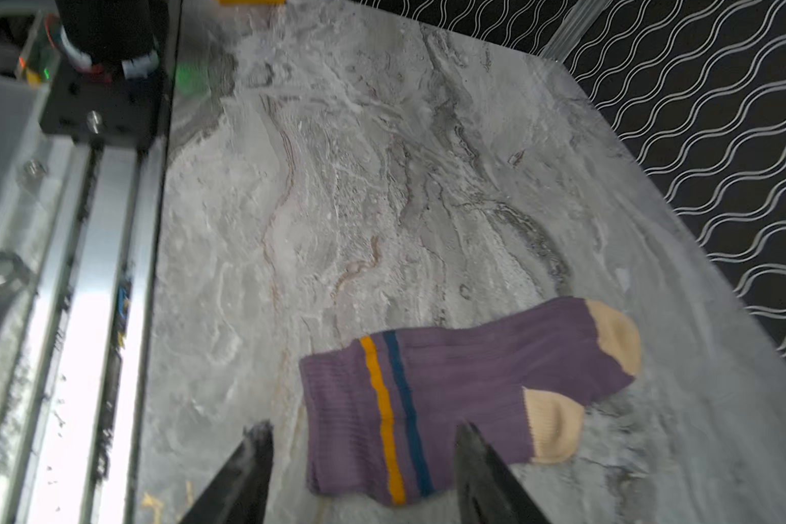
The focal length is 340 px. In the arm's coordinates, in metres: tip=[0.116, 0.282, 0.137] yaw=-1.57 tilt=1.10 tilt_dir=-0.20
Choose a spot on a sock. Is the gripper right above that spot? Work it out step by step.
Sock: pixel (514, 375)
Going straight down, the gripper lands at: (277, 472)
Offset right in the picture ≈ 0.184 m
Offset up in the picture ≈ 0.064 m
Picture right, in the arm's axes = (cos(yaw), sin(yaw)) = (cos(-1.57), sin(-1.57)) = (0.001, -1.000)
Picture up, in the arm's axes = (-sin(yaw), cos(yaw)) = (1.000, 0.001)
Move = offset right × picture right + offset up × picture up = 0.184 × (0.001, -1.000) + 0.064 × (1.000, 0.001) = (0.064, -0.184) m
New position = tip + move = (0.116, 0.282) + (0.064, -0.184) = (0.180, 0.098) m
Distance to move = √(0.064² + (-0.184)²) = 0.195 m
Lined up (within 0.02 m)? 0.195 ≥ 0.02, so no
